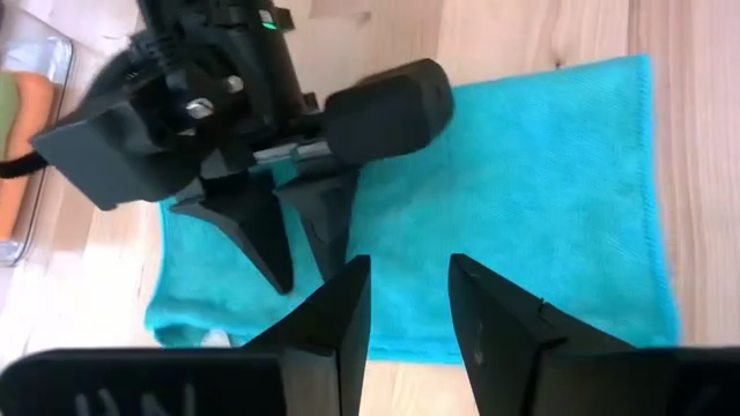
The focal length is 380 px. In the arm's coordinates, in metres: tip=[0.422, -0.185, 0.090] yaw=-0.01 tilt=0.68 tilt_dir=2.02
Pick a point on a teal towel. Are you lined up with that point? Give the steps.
Teal towel: at (525, 192)
Going straight down, the gripper lands at: (454, 290)
Gap right in the image ≈ 0.039 m
Gap up in the image ≈ 0.047 m
Image right, in the arm's axes = (cos(yaw), sin(yaw)) = (cos(-0.01), sin(-0.01)) = (1.000, -0.010)
Image up, in the arm's axes = (-sin(yaw), cos(yaw)) = (0.010, 1.000)
Move = gap right × image right + gap up × image up = 0.039 × (1.000, -0.010) + 0.047 × (0.010, 1.000) = (0.039, 0.047) m
Target = tip + move = (0.422, -0.185) + (0.039, 0.047) = (0.461, -0.138) m
Distance to move = √(0.039² + 0.047²) = 0.061 m
Lined up (within 0.02 m)? 0.061 ≥ 0.02, so no
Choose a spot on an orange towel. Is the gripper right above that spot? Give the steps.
Orange towel: at (35, 86)
Going straight down, the gripper lands at: (454, 290)
Gap right in the image ≈ -0.365 m
Gap up in the image ≈ 0.190 m
Image right, in the arm's axes = (cos(yaw), sin(yaw)) = (cos(-0.01), sin(-0.01)) = (1.000, -0.010)
Image up, in the arm's axes = (-sin(yaw), cos(yaw)) = (0.010, 1.000)
Move = gap right × image right + gap up × image up = -0.365 × (1.000, -0.010) + 0.190 × (0.010, 1.000) = (-0.363, 0.194) m
Target = tip + move = (0.422, -0.185) + (-0.363, 0.194) = (0.059, 0.009) m
Distance to move = √((-0.363)² + 0.194²) = 0.412 m
Lined up (within 0.02 m)? 0.412 ≥ 0.02, so no
